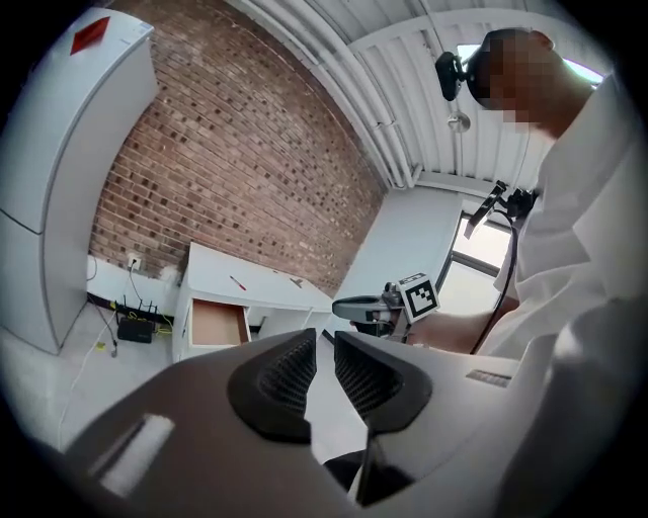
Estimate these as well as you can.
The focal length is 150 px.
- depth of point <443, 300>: 1.8 m.
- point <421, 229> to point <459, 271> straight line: 0.8 m.
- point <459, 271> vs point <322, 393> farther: Point <459, 271>.
